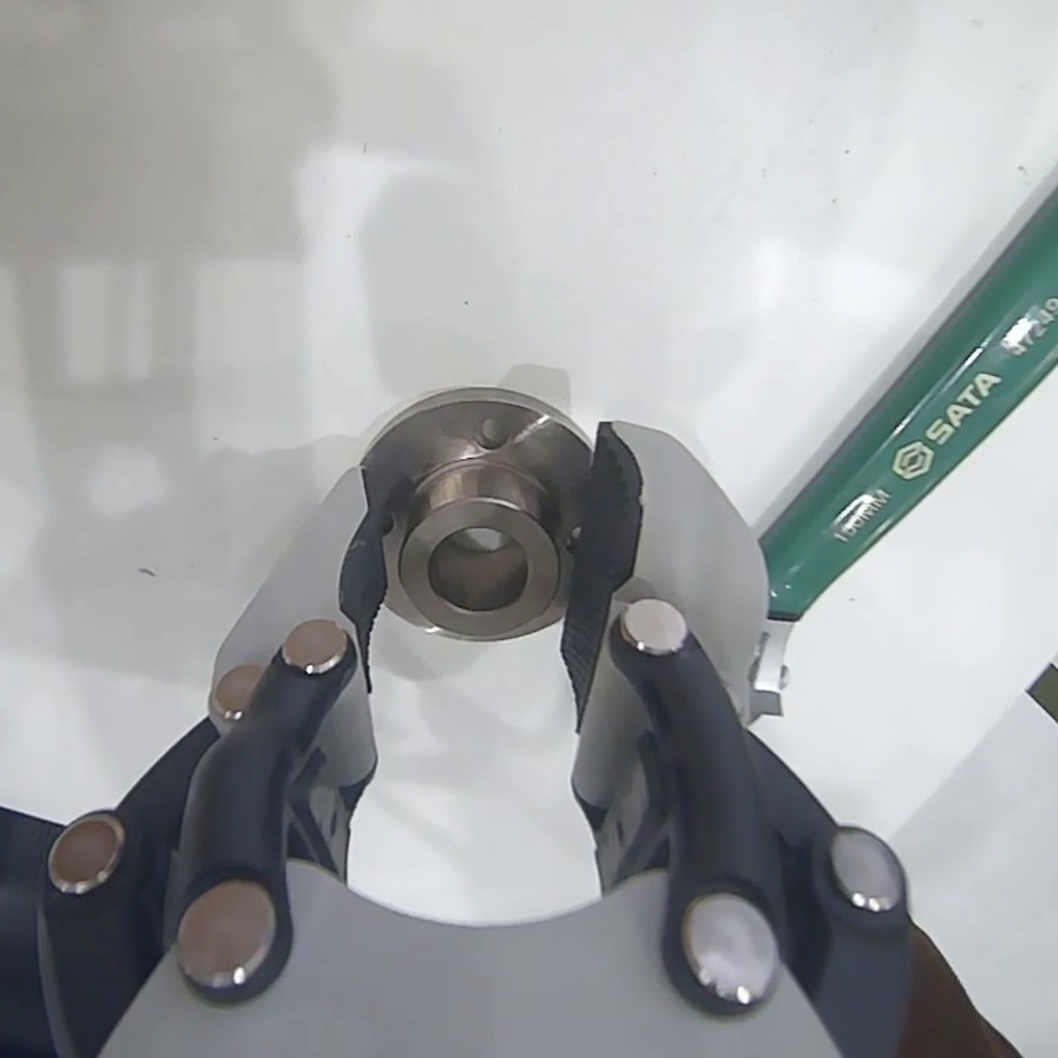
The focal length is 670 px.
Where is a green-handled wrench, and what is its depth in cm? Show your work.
Position in the image: (990, 374)
Endpoints: (924, 343), (1007, 417)
Apparent size = √((1007 - 924)² + (417 - 343)²) = 111 px
Physical size ≈ 2.1 cm
Distance = focal length · physical size / apparent size = 670 · 2.1 / 111 = 12.7 cm
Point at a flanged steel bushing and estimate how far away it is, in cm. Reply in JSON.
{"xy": [477, 585], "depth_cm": 12.2}
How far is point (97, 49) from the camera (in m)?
0.107
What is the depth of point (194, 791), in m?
0.070
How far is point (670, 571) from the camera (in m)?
0.091
